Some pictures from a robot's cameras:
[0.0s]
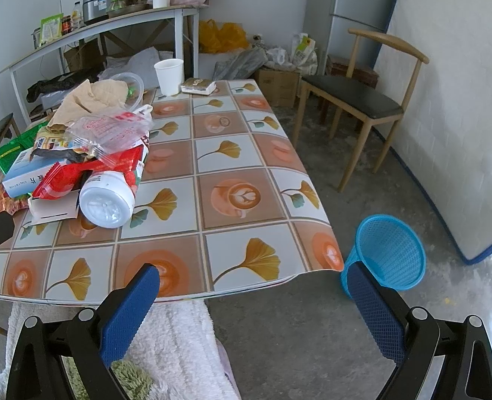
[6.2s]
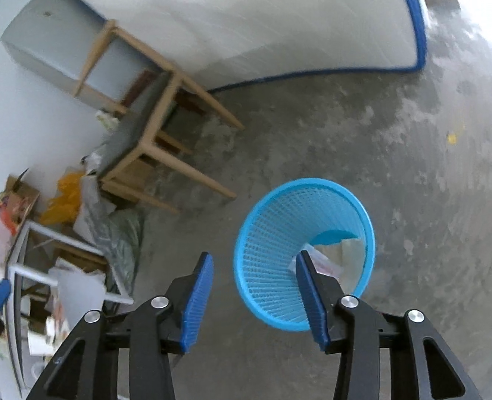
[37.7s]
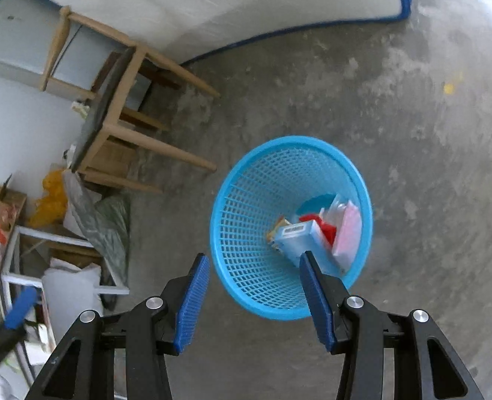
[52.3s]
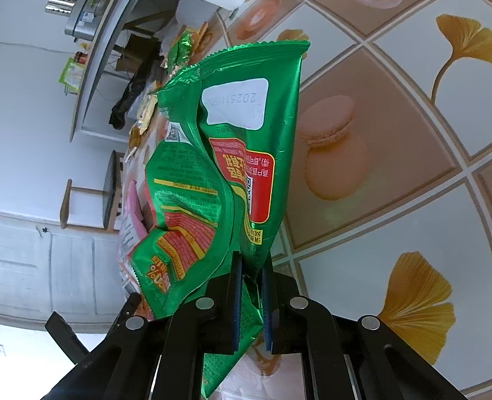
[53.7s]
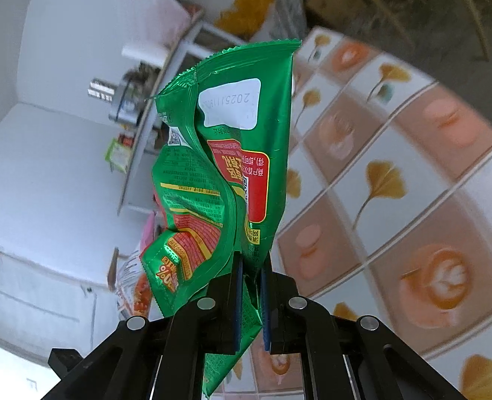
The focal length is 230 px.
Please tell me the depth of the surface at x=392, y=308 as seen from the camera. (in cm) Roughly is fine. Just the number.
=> 12
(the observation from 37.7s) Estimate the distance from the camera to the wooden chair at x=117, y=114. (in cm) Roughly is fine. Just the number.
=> 47
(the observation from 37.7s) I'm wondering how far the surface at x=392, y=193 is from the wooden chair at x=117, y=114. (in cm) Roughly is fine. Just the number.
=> 66
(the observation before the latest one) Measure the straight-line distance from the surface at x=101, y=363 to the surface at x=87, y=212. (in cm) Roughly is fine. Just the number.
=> 182
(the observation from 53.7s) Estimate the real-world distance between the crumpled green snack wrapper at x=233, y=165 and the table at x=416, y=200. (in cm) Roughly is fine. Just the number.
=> 13
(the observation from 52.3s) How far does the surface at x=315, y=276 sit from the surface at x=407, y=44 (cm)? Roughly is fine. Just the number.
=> 14
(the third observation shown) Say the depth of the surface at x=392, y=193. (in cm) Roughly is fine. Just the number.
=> 42
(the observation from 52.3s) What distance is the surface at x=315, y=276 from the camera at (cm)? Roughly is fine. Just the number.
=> 11
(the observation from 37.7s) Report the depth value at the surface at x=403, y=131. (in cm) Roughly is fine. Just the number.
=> 42
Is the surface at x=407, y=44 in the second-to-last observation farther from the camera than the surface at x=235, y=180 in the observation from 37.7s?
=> No
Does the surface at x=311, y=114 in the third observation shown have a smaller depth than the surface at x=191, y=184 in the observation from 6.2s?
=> Yes
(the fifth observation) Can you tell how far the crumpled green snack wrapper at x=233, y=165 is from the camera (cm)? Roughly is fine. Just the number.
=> 12
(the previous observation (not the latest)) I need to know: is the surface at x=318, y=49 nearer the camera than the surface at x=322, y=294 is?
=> No
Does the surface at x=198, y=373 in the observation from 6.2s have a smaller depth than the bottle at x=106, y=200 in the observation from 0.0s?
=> No
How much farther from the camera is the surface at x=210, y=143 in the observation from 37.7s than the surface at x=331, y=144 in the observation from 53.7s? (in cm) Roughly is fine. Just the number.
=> 61
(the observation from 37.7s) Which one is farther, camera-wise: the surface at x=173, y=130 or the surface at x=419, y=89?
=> surface at x=173, y=130
